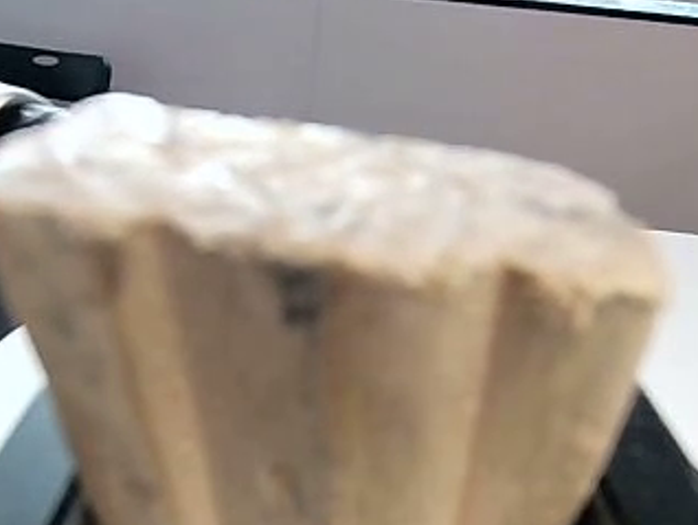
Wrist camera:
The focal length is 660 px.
point 167,356 depth (millimeters): 55
point 429,161 camera distance (millimeters): 65
point 47,488 range from camera (millimeters): 57
Euclidean point 429,161–point 446,361 (millimeters): 21
point 446,361 range from camera (millimeters): 54
point 670,462 depth value (millimeters): 62
